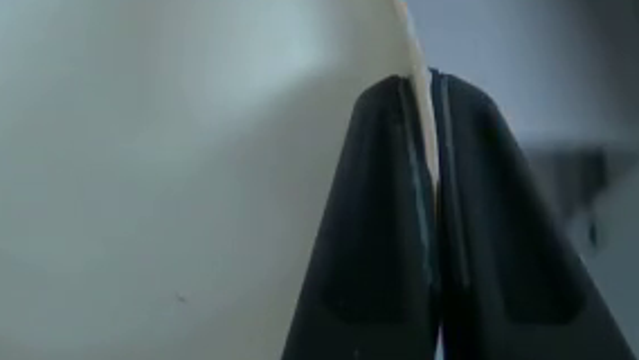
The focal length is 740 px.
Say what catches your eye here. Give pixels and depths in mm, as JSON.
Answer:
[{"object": "cream plate", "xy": [57, 165], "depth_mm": 169}]

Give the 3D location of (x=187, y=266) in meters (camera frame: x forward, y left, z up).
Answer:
(0.162, 0.028, -0.018)

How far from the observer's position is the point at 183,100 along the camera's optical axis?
0.538ft

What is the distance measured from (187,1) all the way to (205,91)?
0.020 metres

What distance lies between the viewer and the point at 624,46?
545 millimetres

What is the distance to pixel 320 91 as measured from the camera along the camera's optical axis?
0.154m

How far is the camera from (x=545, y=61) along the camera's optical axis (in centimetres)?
54.9

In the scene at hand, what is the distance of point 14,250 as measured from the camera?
168 mm

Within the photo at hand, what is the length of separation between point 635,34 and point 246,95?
18.68 inches

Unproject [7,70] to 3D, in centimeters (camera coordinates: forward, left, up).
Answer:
(17.0, 7.0, 2.5)

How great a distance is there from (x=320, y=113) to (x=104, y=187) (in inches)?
2.03

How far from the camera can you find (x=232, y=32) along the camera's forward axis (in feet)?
0.526

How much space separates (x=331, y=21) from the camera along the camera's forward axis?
0.151 m

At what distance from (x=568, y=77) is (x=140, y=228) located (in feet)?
1.476

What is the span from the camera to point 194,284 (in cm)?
16.1
